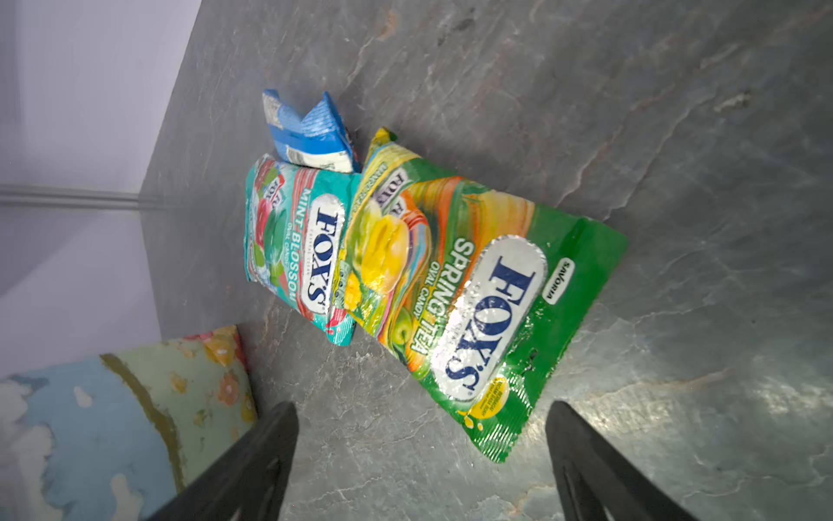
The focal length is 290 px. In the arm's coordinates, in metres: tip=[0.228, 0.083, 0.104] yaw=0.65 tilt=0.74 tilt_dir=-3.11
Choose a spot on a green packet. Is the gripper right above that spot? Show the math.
Green packet: pixel (473, 316)
Going straight down, the gripper lands at: (507, 347)
Error right in the picture ≈ -0.016 m
Error up in the picture ≈ 0.015 m
Picture right, in the arm's axes = (cos(yaw), sin(yaw)) = (cos(0.65), sin(0.65)) = (0.796, 0.605)
Picture up, in the arm's axes = (-sin(yaw), cos(yaw)) = (-0.605, 0.796)
Move = error right × picture right + error up × picture up = -0.016 × (0.796, 0.605) + 0.015 × (-0.605, 0.796) = (-0.022, 0.002) m
Goal = tip + move = (0.228, 0.083) + (-0.022, 0.002) = (0.206, 0.085) m
Length of the move = √((-0.022)² + 0.002²) = 0.022 m
Lined up (within 0.02 m)? 0.022 ≥ 0.02, so no
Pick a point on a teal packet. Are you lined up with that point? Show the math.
Teal packet: pixel (298, 243)
Going straight down, the gripper lands at: (507, 347)
Error right in the picture ≈ -0.179 m
Error up in the picture ≈ 0.048 m
Picture right, in the arm's axes = (cos(yaw), sin(yaw)) = (cos(0.65), sin(0.65)) = (0.796, 0.605)
Picture up, in the arm's axes = (-sin(yaw), cos(yaw)) = (-0.605, 0.796)
Move = error right × picture right + error up × picture up = -0.179 × (0.796, 0.605) + 0.048 × (-0.605, 0.796) = (-0.172, -0.070) m
Goal = tip + move = (0.228, 0.083) + (-0.172, -0.070) = (0.056, 0.013) m
Length of the move = √((-0.172)² + (-0.070)²) = 0.186 m
Lined up (within 0.02 m)? 0.186 ≥ 0.02, so no
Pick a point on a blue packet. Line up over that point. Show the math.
Blue packet: pixel (311, 131)
Going straight down, the gripper lands at: (507, 347)
Error right in the picture ≈ -0.145 m
Error up in the picture ≈ 0.128 m
Picture right, in the arm's axes = (cos(yaw), sin(yaw)) = (cos(0.65), sin(0.65)) = (0.796, 0.605)
Picture up, in the arm's axes = (-sin(yaw), cos(yaw)) = (-0.605, 0.796)
Move = error right × picture right + error up × picture up = -0.145 × (0.796, 0.605) + 0.128 × (-0.605, 0.796) = (-0.193, 0.014) m
Goal = tip + move = (0.228, 0.083) + (-0.193, 0.014) = (0.035, 0.097) m
Length of the move = √((-0.193)² + 0.014²) = 0.194 m
Lined up before the move (within 0.02 m)? 0.194 ≥ 0.02, so no
